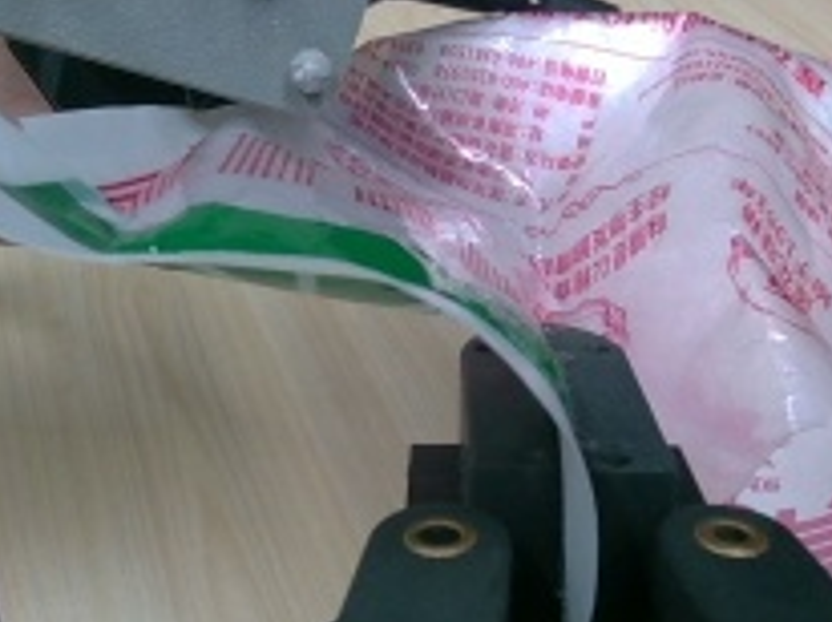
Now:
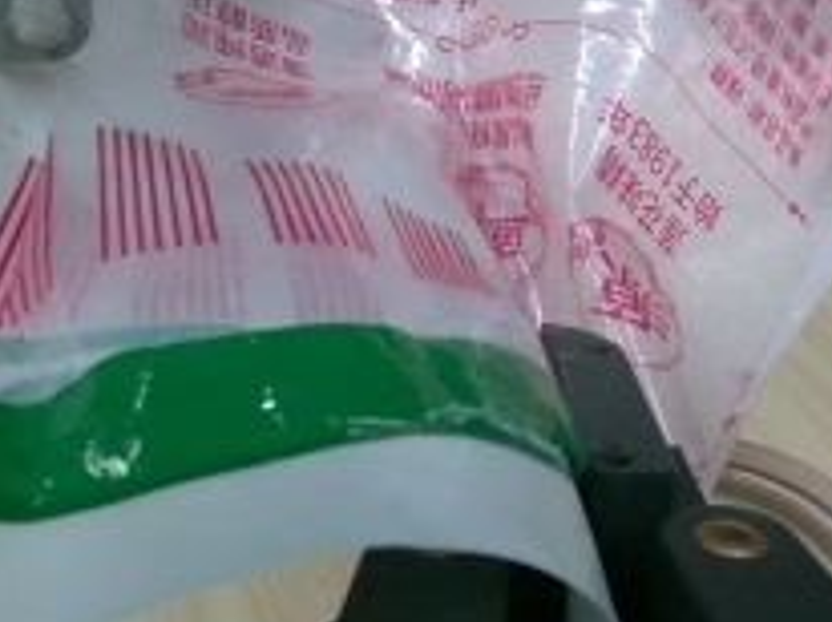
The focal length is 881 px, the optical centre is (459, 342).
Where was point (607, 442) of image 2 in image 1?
on the gripper
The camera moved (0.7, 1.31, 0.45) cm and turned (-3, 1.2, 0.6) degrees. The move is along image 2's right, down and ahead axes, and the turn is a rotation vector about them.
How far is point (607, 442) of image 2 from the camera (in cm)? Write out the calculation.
Same point in image 1: it moves with the camera, so can't triangulate
Depth ≈ 8.3 cm
